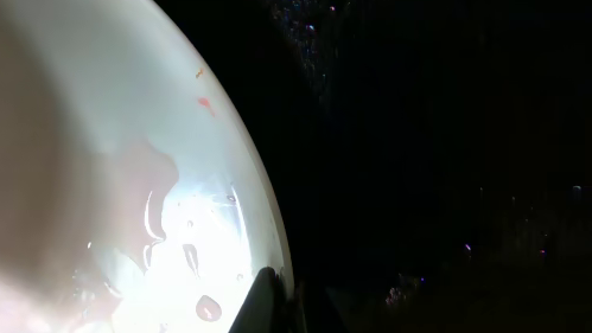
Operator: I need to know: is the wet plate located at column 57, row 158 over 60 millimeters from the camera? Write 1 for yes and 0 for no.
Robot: 1
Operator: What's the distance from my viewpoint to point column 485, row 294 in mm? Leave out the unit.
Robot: 97
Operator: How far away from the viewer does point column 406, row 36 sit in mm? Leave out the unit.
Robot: 84
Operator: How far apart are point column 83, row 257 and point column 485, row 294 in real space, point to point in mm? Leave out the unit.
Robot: 110
